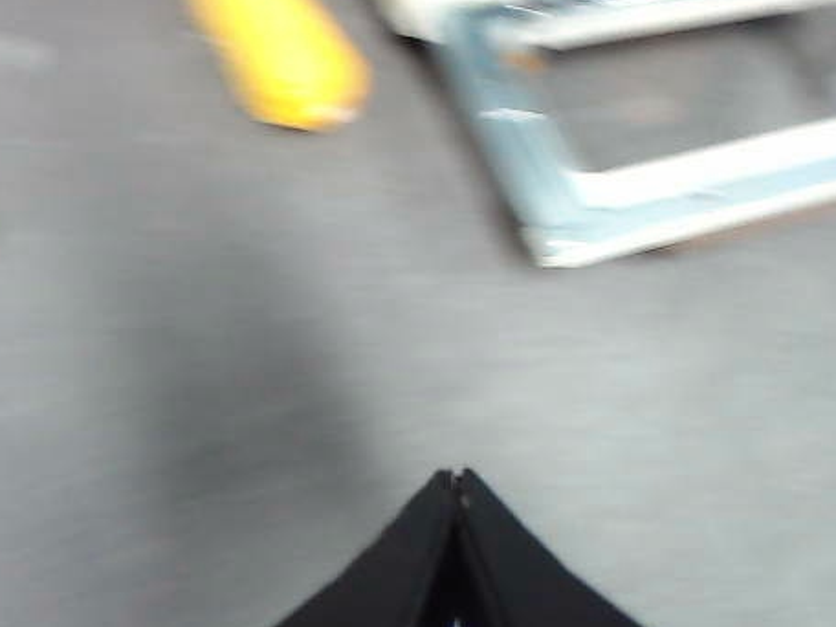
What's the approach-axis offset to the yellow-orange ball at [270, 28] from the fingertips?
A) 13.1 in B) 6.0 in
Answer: A
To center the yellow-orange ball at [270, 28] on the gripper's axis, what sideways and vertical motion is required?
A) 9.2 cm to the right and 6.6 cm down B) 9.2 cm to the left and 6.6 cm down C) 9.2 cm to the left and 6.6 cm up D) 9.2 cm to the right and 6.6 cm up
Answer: C
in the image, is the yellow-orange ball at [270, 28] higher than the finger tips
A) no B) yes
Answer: B
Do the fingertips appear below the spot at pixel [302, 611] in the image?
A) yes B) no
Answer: B
